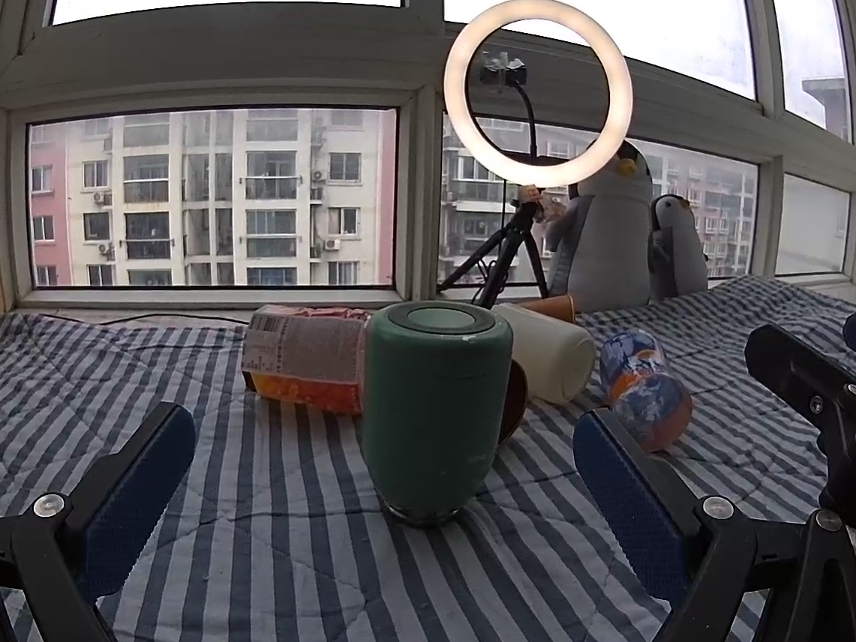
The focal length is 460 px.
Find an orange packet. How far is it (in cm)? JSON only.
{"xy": [304, 367], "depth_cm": 33.8}
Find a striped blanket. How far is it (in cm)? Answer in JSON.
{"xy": [8, 434], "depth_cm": 25.4}
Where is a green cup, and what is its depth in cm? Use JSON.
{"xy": [434, 409], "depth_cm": 21.0}
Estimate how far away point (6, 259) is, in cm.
56.7
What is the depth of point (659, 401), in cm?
27.9
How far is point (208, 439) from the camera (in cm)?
31.0
